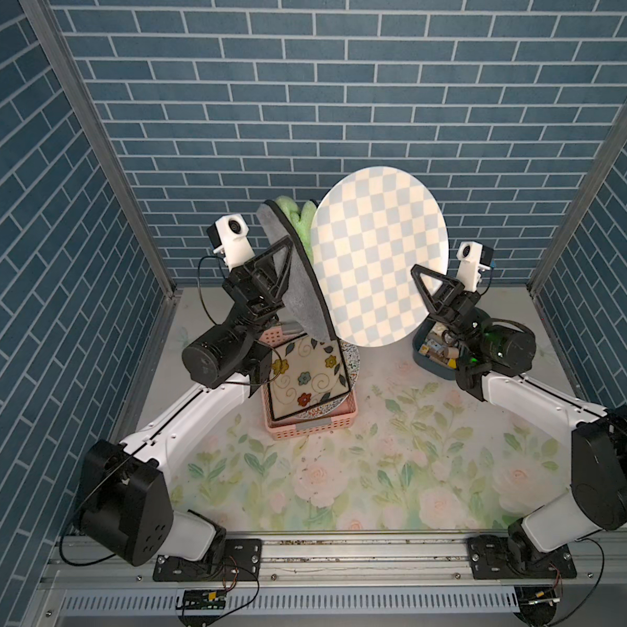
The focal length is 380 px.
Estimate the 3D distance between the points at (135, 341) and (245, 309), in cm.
77.2
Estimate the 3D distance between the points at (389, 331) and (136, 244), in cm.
85.6
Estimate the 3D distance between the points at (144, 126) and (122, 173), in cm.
14.4
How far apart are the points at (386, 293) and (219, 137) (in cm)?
62.2
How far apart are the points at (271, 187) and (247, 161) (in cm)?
8.7
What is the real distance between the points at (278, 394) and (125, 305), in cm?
47.5
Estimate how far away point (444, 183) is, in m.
0.998
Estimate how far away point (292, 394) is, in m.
0.953
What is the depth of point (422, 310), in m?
0.611
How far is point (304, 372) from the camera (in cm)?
97.1
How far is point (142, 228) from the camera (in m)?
1.063
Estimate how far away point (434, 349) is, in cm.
104.4
